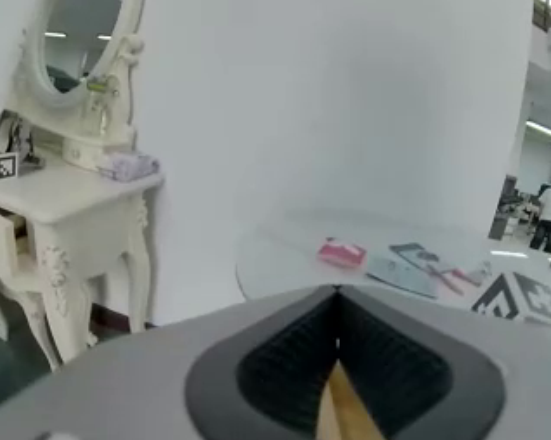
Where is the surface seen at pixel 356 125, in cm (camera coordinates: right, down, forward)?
(24.5, -29.1, 74.7)

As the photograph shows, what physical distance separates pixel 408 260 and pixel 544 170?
5799 millimetres

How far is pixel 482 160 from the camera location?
73.4 centimetres

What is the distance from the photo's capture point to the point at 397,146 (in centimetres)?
75.4

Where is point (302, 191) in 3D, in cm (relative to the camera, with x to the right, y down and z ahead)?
(8.4, -9.0, 83.7)

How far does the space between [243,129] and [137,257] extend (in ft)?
1.773

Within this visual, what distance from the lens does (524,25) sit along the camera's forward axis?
52.2 cm

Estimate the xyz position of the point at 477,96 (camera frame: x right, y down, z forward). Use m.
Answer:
(0.687, -0.409, 0.657)

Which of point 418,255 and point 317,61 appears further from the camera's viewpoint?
point 317,61

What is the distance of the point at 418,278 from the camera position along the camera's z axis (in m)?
0.495

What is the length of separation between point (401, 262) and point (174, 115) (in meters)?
0.787

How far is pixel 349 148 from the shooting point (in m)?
0.774

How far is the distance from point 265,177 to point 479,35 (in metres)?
0.908

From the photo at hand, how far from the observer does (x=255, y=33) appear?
68.4 cm

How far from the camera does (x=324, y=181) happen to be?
0.819 meters

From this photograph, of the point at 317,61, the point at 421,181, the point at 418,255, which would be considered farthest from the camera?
the point at 421,181

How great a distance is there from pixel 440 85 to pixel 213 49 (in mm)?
754

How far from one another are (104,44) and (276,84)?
2.051 feet

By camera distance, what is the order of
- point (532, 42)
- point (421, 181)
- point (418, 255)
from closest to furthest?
point (418, 255) < point (421, 181) < point (532, 42)

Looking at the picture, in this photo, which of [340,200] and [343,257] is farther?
[340,200]

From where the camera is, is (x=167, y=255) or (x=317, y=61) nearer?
(x=317, y=61)

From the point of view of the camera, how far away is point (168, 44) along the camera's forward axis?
28.43 inches

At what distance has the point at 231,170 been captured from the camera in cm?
83.8
